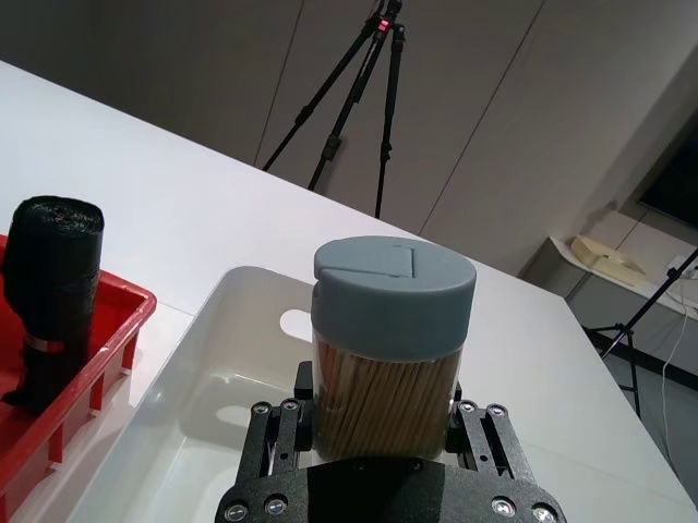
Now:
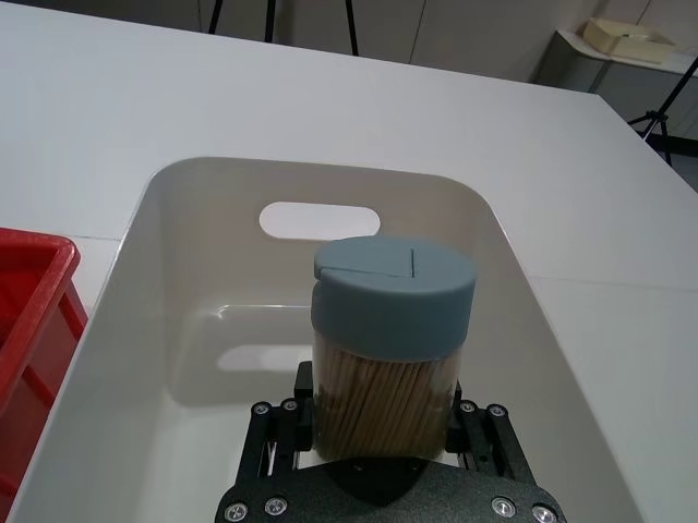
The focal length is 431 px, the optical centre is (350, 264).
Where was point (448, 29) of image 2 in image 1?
[458, 214]
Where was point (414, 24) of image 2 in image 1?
[431, 203]
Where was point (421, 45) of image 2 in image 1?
[433, 220]
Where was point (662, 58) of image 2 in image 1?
[634, 282]
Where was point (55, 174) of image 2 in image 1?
[128, 249]
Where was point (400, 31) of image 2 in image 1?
[418, 204]
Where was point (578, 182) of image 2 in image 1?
[532, 362]
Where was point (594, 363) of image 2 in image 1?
hidden
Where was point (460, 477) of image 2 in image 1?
on the gripper
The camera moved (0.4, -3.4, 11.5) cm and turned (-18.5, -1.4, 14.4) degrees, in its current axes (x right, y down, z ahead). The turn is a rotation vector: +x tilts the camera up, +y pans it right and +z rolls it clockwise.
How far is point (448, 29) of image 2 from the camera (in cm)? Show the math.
Match in image 1: (458, 214)
Lens distortion: small
Corrected for the turn = (458, 214) rotated by (18.5, 1.4, -14.4) degrees = (445, 31)
Shift in x = 445 - 448 = -3 px, too small to triangulate
Estimated depth ≈ 239.6 cm
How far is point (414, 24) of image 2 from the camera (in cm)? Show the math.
Match in image 1: (431, 203)
Lens distortion: small
Corrected for the turn = (431, 203) rotated by (18.5, 1.4, -14.4) degrees = (413, 26)
Shift in y = 26 - 24 = 2 px, too small to triangulate
Estimated depth ≈ 240.0 cm
